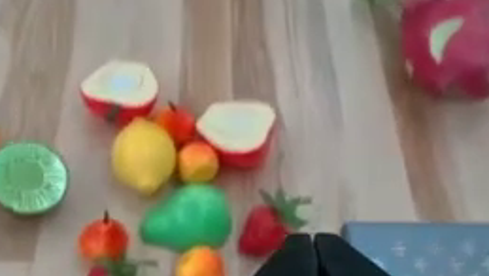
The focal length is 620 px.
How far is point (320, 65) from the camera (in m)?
0.524
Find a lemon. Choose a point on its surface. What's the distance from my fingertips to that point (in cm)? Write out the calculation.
Where the fingertips would meet: pixel (315, 260), depth ≈ 10.9 cm
Lemon: pixel (144, 148), depth ≈ 40.7 cm
Ahead = object depth - fingertip depth = 40.7 - 10.9 = 29.8 cm
Right of the fingertips ≈ -8.4 cm
Down from the fingertips ≈ -2.3 cm
Straight-line distance = sqrt(ahead^2 + right^2 + down^2) = sqrt(29.8^2 + (-8.4)^2 + (-2.3)^2) = 31.0 cm
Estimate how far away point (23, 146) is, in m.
0.393
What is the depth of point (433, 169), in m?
0.474
